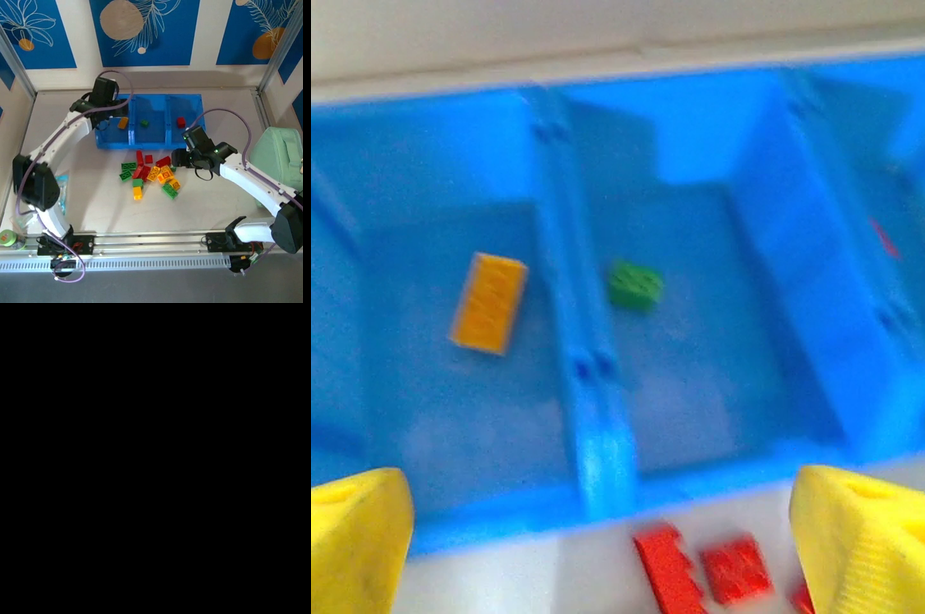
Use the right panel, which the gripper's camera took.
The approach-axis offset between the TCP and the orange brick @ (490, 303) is 22.5 centimetres.
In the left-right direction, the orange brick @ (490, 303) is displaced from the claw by 6.9 centimetres to the left.
